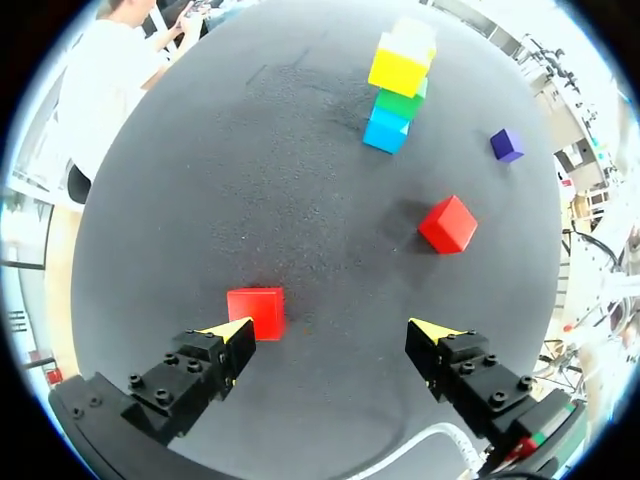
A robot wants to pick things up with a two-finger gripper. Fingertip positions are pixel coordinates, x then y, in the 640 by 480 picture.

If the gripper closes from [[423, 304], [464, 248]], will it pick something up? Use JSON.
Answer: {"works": false, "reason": "slips"}

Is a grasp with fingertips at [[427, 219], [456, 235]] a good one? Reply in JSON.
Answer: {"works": false, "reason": "too_narrow"}

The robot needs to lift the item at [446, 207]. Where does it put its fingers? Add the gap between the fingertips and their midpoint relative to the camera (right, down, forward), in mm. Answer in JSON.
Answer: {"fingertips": [[402, 206], [473, 246]], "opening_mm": 77, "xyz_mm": [90, -13, 152]}

